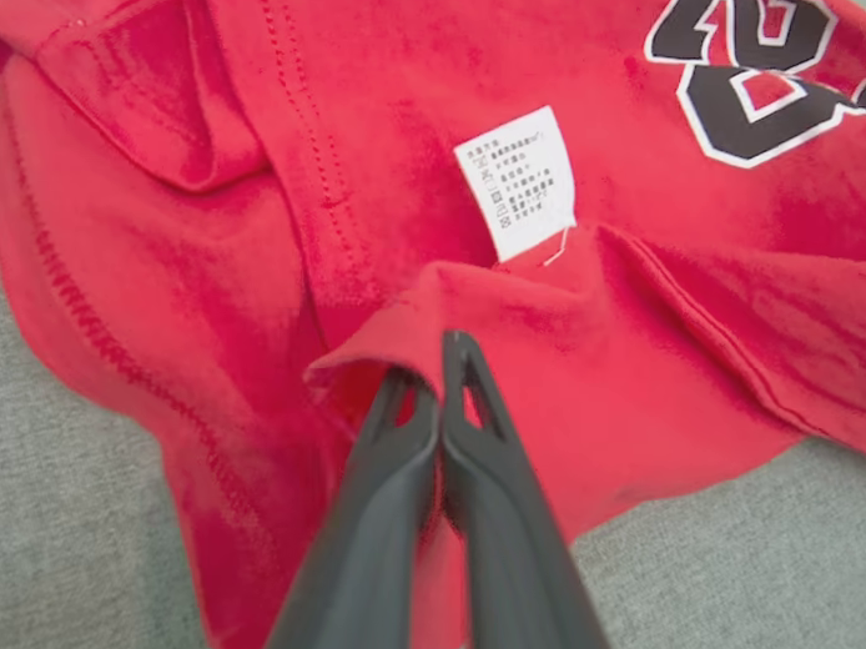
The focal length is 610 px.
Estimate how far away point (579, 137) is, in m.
0.185
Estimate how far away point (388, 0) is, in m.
0.157
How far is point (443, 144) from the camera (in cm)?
16.4
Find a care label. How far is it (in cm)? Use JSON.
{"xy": [518, 182], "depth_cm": 15.4}
